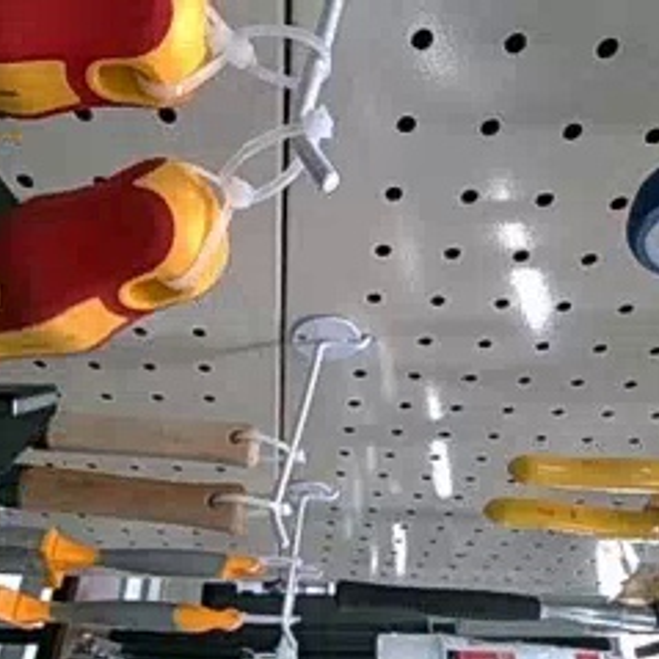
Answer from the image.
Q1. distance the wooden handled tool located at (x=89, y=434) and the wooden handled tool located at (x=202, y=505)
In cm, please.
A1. 5.8 centimetres

